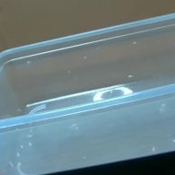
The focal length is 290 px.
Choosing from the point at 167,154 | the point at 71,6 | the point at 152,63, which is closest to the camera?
the point at 167,154

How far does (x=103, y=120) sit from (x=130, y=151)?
56 millimetres

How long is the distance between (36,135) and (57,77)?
17.2 cm

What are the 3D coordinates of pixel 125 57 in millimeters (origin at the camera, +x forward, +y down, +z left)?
(449, -47, -59)

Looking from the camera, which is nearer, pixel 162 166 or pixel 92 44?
pixel 162 166

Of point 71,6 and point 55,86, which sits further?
point 71,6

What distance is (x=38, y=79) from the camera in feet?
1.498

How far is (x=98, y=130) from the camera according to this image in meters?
0.300

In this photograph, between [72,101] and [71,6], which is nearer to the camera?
[72,101]

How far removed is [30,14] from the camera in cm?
58.8

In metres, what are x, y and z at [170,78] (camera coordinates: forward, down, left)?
(0.463, -0.015, -0.132)

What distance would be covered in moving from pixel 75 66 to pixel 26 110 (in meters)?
0.106

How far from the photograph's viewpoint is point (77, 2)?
57.8cm

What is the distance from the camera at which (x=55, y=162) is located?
0.326 meters

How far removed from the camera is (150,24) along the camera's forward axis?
424mm

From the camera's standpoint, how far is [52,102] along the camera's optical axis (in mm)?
475

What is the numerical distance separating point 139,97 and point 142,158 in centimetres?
5.8

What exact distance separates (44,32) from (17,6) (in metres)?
0.076

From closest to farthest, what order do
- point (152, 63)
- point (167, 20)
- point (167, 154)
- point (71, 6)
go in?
point (167, 154), point (167, 20), point (152, 63), point (71, 6)

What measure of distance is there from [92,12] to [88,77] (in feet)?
0.618

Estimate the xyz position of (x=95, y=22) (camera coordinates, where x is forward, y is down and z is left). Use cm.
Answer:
(60.4, -13.6, -1.7)

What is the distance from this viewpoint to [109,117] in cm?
29.0

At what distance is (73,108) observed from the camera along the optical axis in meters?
0.278
